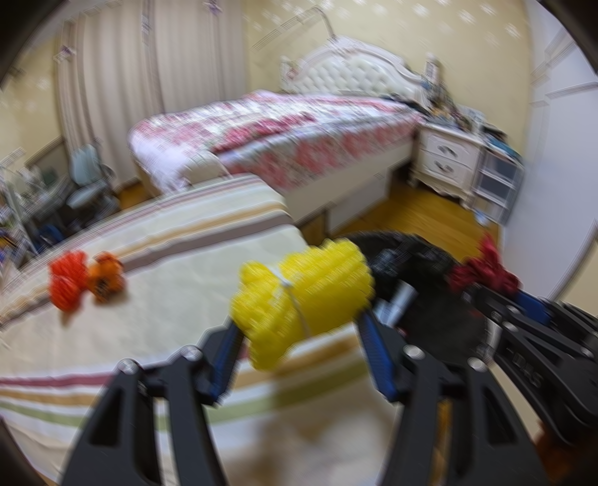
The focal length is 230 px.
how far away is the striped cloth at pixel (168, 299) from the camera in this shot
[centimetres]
Approx. 18.2 cm
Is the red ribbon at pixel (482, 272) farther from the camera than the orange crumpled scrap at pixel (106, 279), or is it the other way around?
The orange crumpled scrap
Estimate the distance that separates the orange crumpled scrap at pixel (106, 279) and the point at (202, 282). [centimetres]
Approx. 11.5 cm
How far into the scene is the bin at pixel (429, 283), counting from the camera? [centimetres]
Approx. 32.5 cm
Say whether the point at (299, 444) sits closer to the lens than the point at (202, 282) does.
Yep
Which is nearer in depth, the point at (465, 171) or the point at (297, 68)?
The point at (465, 171)
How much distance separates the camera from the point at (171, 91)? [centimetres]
Approx. 186.3 cm
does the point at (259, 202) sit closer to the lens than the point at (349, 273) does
Nope
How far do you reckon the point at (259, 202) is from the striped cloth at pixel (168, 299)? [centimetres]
Approx. 17.8 cm
